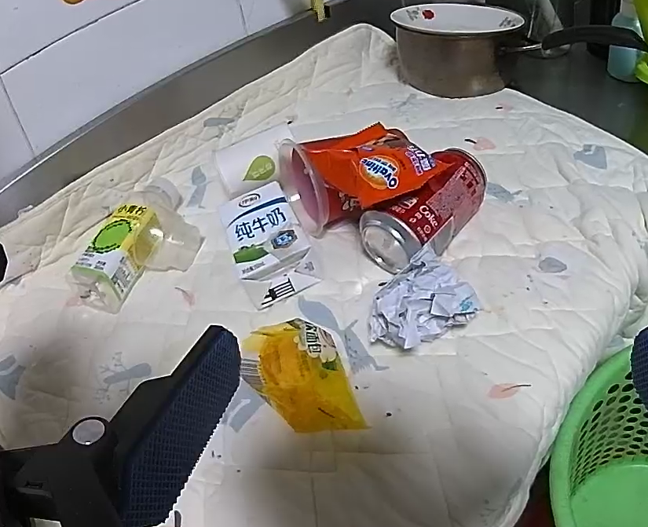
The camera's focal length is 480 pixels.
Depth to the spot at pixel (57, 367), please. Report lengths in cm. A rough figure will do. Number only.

40

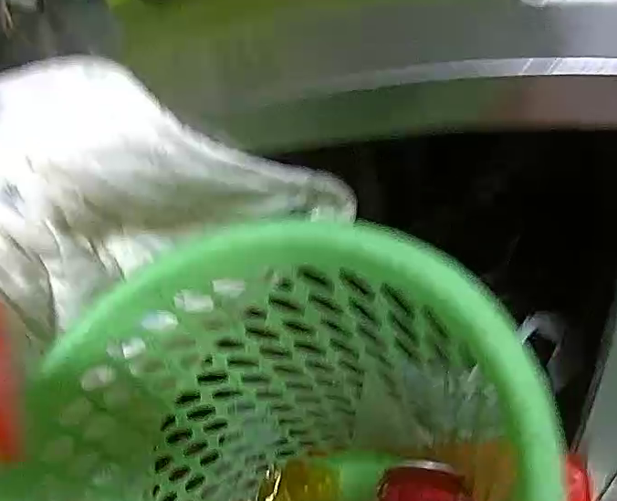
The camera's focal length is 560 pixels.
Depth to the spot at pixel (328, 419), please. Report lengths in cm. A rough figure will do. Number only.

38

